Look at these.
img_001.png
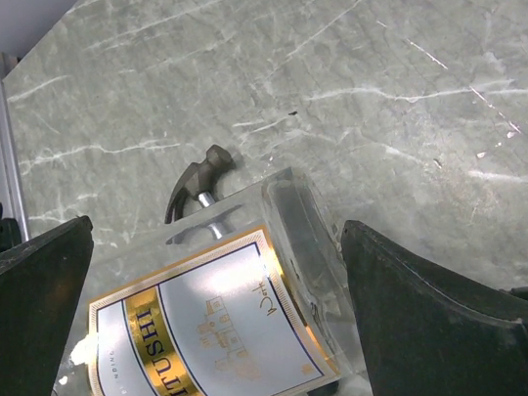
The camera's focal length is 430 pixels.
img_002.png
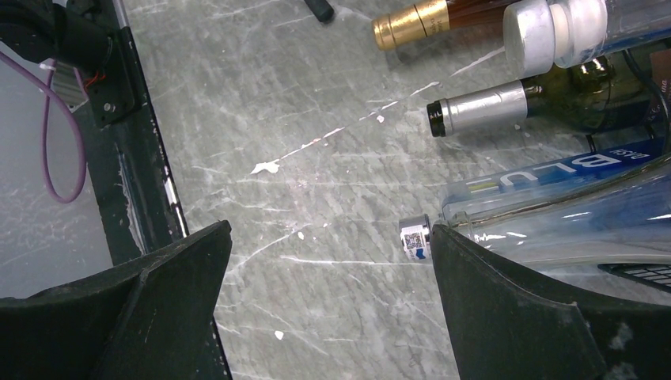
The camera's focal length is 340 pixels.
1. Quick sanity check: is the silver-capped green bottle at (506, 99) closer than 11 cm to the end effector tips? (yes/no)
No.
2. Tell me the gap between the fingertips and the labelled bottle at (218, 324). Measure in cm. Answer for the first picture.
About 3.9 cm.
